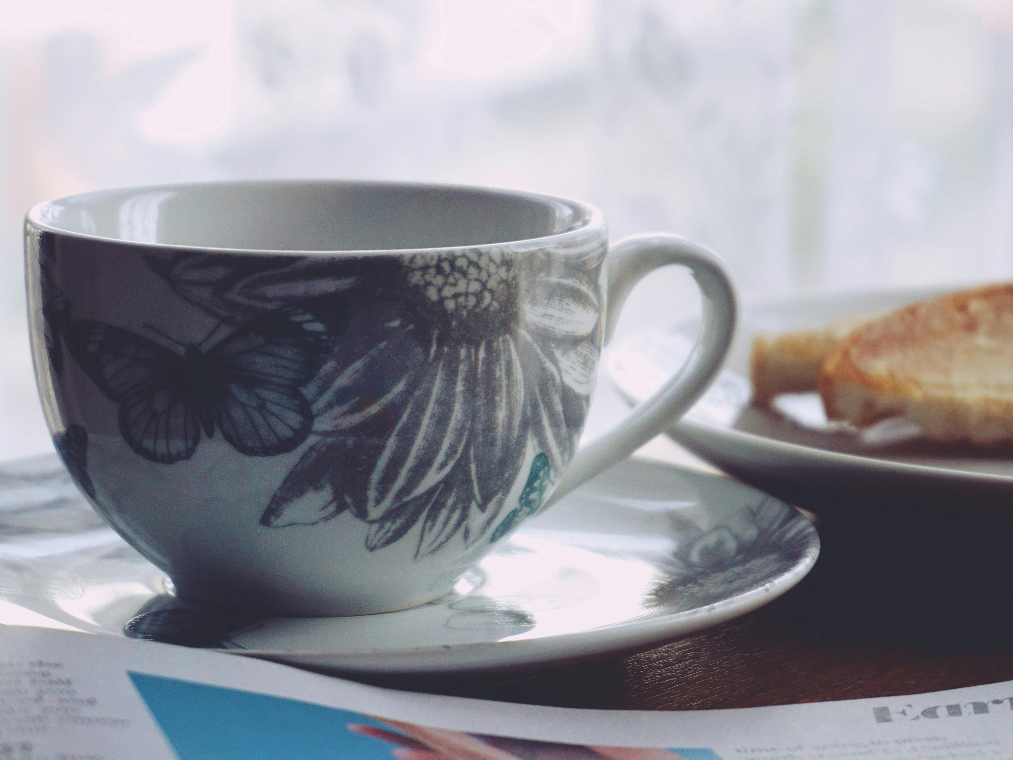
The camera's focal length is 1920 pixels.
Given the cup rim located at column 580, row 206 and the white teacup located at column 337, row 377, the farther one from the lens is the cup rim.
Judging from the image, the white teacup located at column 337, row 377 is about 4.1 inches long.
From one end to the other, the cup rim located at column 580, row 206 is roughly 3.7 inches.
